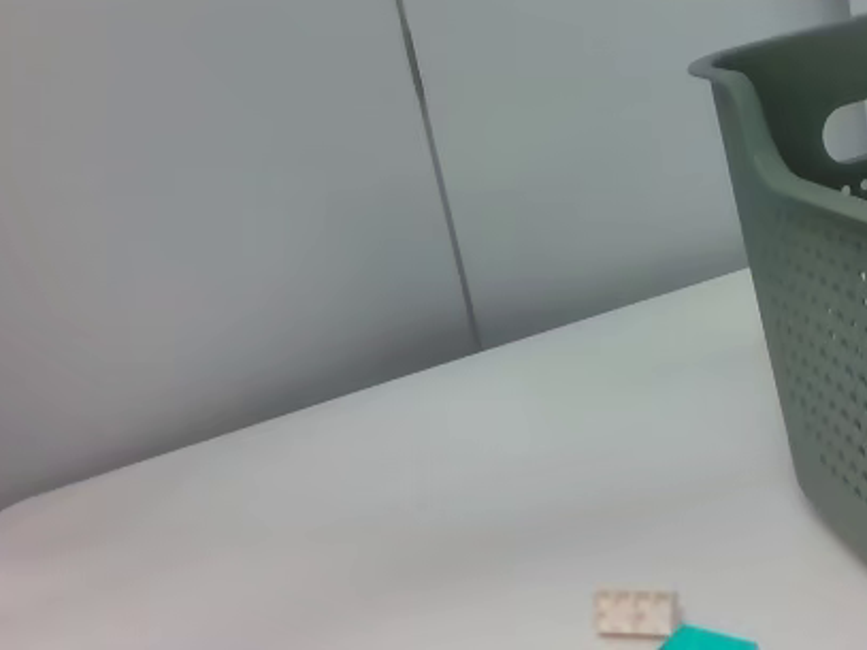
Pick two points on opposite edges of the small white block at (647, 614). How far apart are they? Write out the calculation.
Actual size ≈ 3.4 cm
Opposite edges: (595, 614), (678, 614)
Size in the image = 678 - 595 = 83 px
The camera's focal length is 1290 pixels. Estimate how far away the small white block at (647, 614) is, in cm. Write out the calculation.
Distance = focal length · actual size / size in the image = 1290 · 3.4 / 83 = 52.8 cm
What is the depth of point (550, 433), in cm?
69.9
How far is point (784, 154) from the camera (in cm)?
56.7
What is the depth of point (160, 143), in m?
0.814
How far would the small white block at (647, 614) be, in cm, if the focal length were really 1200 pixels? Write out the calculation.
Distance = focal length · actual size / size in the image = 1200 · 3.4 / 83 = 49.2 cm
